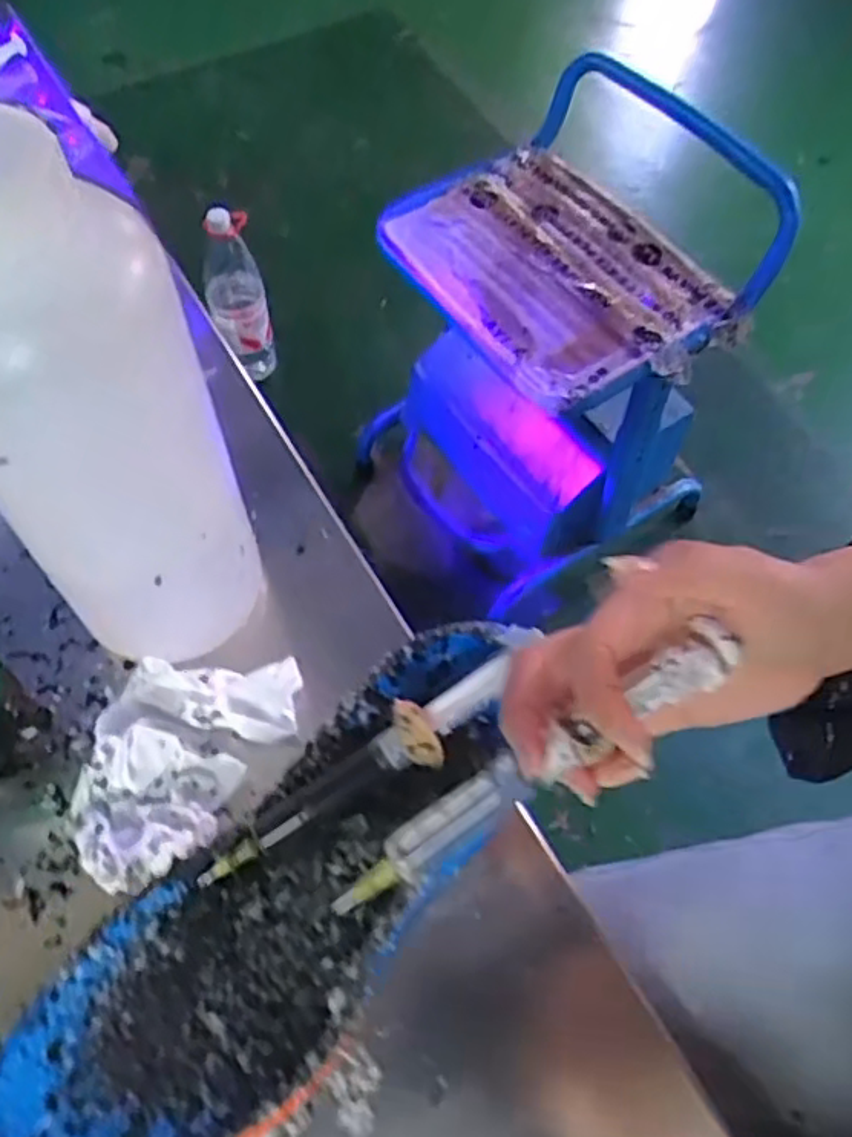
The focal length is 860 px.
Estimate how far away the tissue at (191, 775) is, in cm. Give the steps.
Endpoints: (291, 657), (106, 892)
Physical size ~ 13.9 cm
Apparent size = sqrt((291 - 106)**2 + (892 - 657)**2) = 299 px
Depth = focal length * physical size / apparent size = 860 * 13.9 / 299 = 40.0 cm
